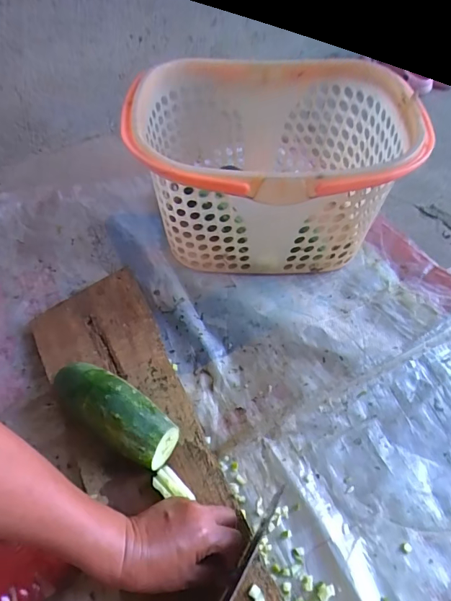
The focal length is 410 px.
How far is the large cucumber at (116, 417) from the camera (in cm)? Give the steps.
Opposite edges: (59, 369), (170, 457)
Actual size ≈ 16.8 cm
Size in the image = √((170 - 59)² + (457 - 369)²) = 142 px
Distance from the camera = focal length × actual size / size in the image = 410 × 16.8 / 142 = 48.5 cm
